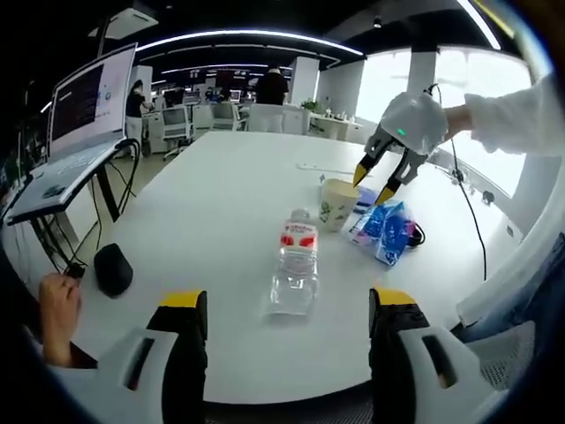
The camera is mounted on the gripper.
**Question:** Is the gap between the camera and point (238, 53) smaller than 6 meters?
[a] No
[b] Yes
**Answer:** b

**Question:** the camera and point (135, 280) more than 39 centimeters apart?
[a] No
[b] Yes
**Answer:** a

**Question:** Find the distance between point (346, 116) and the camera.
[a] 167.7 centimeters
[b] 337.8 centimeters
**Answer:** b

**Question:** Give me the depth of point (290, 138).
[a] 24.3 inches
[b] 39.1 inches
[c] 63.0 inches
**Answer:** b

